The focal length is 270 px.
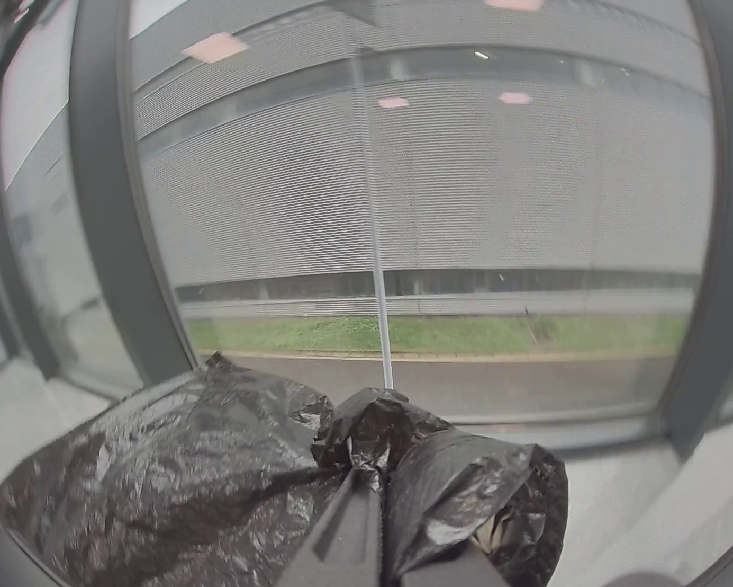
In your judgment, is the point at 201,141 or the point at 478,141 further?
the point at 201,141

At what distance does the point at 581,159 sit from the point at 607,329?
37.1 centimetres

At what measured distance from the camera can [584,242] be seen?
1.432ft

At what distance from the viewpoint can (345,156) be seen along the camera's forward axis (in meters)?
0.483

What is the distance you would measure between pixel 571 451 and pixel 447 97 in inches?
32.84

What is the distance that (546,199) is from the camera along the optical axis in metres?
0.431

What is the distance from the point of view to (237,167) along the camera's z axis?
52.8cm

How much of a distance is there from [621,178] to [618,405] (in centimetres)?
59.3

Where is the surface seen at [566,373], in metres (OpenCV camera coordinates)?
(0.475, 0.186, 0.541)

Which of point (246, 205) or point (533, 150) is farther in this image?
point (246, 205)

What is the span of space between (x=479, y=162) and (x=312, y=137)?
0.309 metres

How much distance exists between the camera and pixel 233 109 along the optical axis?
1.593ft

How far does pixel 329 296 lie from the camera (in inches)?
23.27

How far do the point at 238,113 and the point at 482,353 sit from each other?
727mm

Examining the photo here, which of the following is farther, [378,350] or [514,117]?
[378,350]

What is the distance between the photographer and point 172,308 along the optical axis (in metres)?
0.688

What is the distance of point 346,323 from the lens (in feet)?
1.992

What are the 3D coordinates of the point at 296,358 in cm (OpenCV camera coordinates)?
(-17.7, 16.3, 67.5)

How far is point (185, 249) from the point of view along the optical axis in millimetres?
627

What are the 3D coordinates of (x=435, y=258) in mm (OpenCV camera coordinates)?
(131, -68, 515)

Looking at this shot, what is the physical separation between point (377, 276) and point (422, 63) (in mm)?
408
